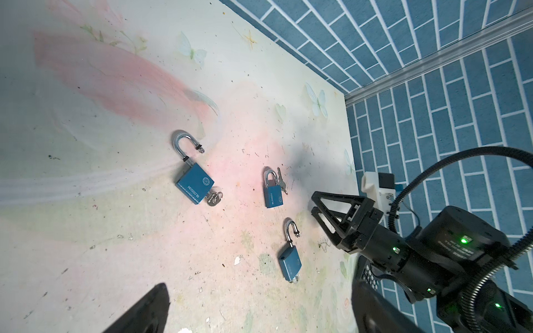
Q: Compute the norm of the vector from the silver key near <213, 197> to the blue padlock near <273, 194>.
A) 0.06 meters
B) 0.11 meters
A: B)
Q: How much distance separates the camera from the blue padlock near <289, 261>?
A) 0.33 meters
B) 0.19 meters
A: A)
